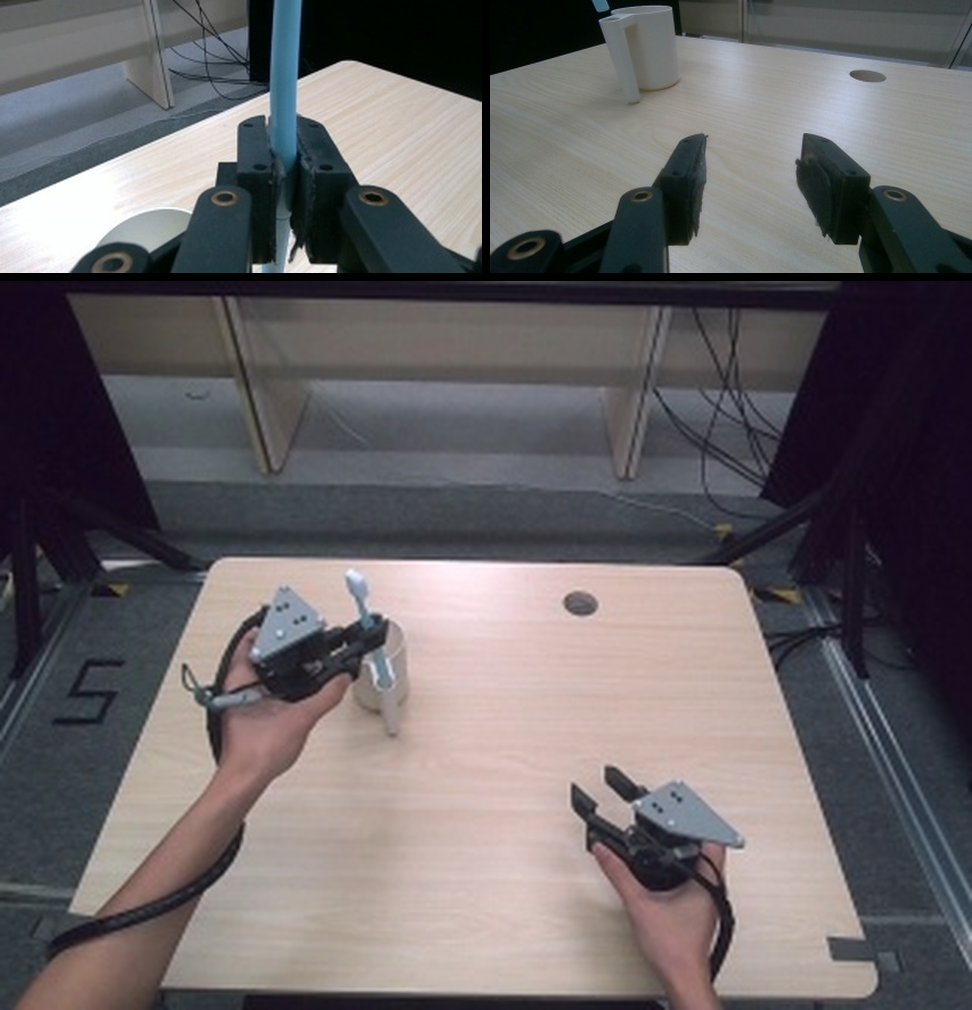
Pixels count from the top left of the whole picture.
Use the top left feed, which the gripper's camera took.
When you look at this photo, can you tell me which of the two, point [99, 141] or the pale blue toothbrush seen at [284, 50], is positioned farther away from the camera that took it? Point [99, 141] is further away.
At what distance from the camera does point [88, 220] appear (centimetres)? I'd estimate 34.8 centimetres.
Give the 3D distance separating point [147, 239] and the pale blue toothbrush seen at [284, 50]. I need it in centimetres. About 18.9 centimetres.
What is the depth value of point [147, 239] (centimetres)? Maybe 23.1 centimetres.
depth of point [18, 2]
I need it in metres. About 1.217 metres.
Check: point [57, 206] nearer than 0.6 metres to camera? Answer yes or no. yes
